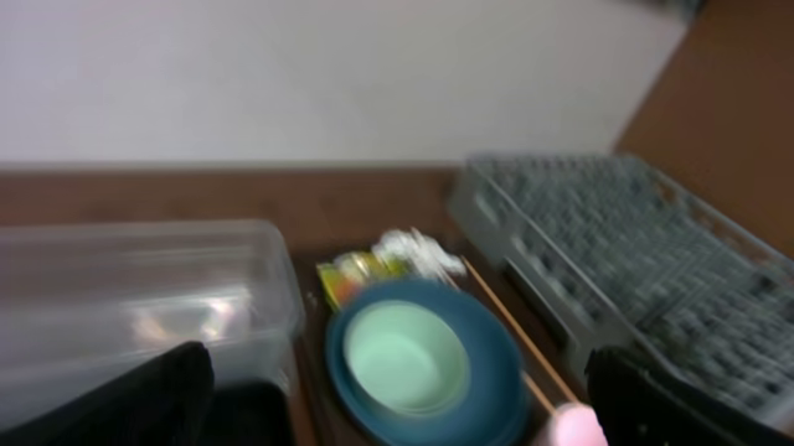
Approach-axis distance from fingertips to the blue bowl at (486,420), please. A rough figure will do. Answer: 19cm
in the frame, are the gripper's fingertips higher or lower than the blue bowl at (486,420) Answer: Higher
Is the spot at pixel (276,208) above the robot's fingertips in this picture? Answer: Yes
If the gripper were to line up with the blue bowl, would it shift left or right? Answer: Right
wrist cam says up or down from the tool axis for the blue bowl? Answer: Down
